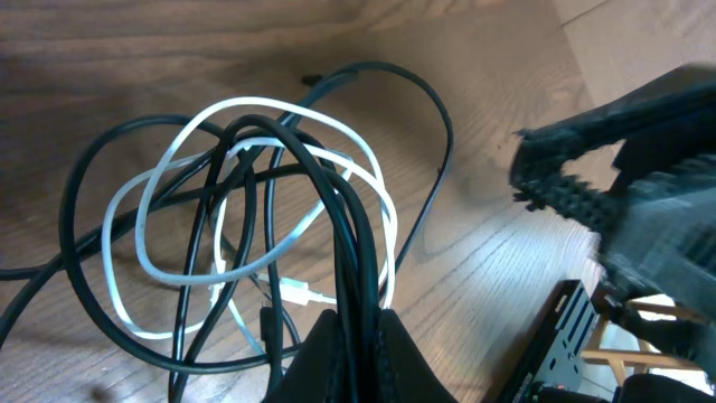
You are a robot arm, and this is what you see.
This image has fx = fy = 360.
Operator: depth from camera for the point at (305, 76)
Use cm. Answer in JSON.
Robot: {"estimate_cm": 30.4}
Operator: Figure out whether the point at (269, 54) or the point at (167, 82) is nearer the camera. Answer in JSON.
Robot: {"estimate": "point at (167, 82)"}
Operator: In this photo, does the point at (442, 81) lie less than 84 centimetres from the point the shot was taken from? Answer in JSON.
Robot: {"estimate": true}
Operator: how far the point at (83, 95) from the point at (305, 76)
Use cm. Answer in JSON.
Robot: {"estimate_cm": 15.6}
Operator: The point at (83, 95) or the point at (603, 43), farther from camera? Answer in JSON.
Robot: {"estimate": "point at (603, 43)"}
